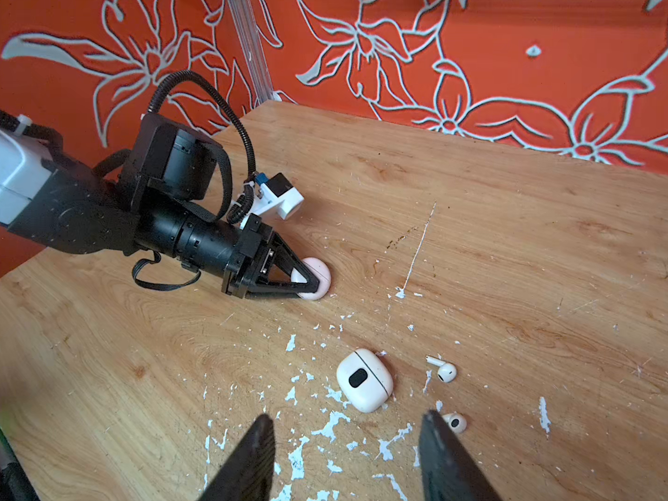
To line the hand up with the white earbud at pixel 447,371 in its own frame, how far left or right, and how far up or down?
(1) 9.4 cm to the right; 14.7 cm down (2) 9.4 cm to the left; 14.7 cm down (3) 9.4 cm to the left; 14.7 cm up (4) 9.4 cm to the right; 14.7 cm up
1
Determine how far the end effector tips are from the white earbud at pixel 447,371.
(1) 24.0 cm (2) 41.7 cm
1
